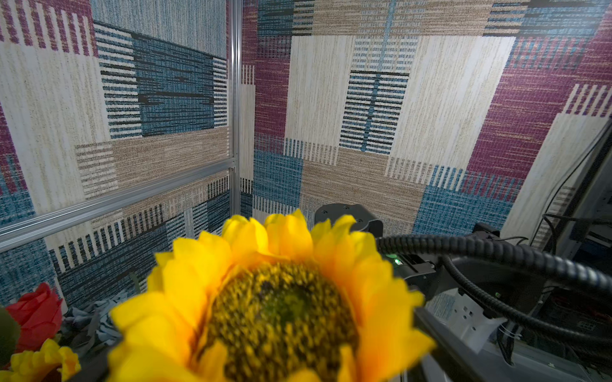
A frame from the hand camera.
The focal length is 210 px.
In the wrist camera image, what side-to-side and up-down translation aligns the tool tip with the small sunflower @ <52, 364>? left by 0.208 m / down by 0.122 m
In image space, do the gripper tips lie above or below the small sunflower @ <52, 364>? above
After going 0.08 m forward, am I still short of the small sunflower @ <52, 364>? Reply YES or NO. NO
